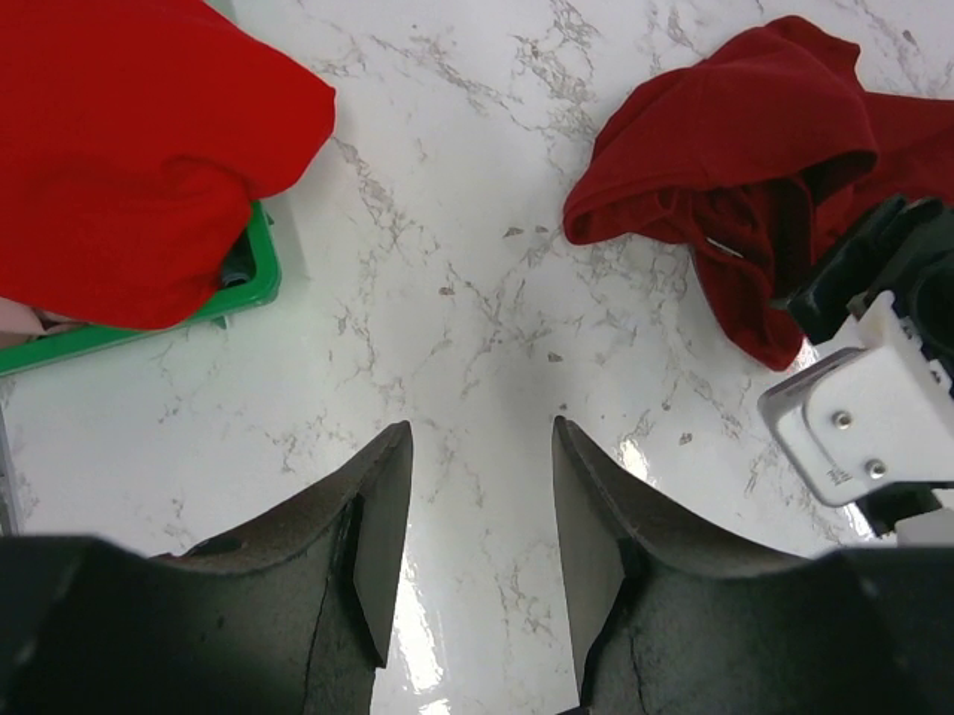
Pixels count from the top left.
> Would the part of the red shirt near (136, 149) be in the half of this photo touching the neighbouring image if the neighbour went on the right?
No.
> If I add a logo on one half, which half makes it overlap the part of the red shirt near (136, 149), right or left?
Left.
